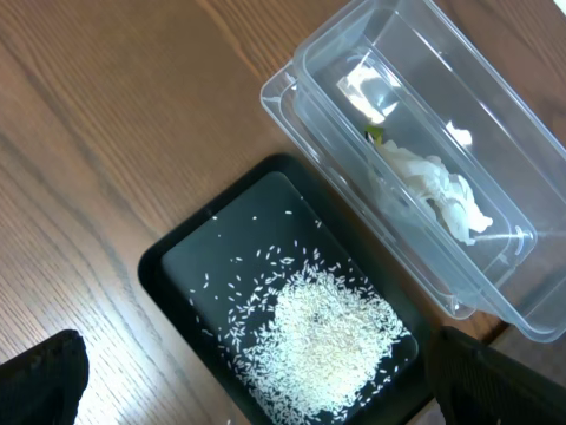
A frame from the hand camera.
Could you estimate how far the rice at pixel (328, 342) is from the camera? Answer "absent" if you can't see it. -> around 39.5 centimeters
